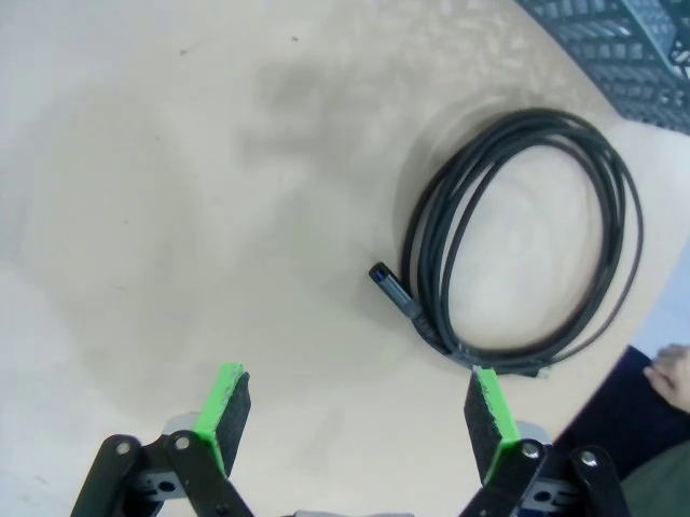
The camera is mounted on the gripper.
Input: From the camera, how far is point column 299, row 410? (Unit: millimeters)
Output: The camera is 233 mm from point column 299, row 410.
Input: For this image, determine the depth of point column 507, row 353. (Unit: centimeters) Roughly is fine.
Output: The camera is 25 cm from point column 507, row 353.
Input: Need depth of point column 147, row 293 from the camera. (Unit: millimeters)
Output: I'd estimate 192 mm.
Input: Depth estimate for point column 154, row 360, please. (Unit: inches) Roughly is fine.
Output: Approximately 8 in.
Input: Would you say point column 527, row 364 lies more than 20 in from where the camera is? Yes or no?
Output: No
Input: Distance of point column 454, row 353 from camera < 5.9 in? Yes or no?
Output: No
